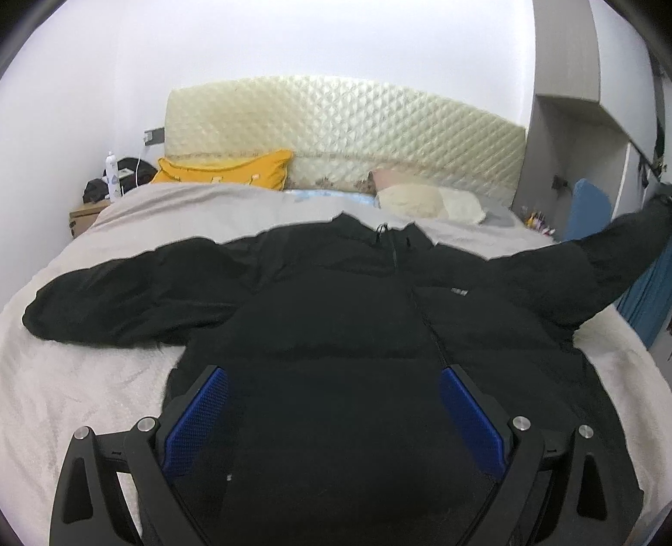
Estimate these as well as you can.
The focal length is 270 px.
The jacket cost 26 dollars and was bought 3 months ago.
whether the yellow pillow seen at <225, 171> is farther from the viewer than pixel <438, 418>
yes
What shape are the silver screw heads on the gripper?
Round
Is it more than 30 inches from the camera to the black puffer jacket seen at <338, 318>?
no
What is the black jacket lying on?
On the bed
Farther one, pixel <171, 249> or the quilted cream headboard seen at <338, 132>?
the quilted cream headboard seen at <338, 132>
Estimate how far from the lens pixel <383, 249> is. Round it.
19 inches
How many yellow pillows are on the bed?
There is one yellow pillow.
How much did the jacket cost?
26 dollars
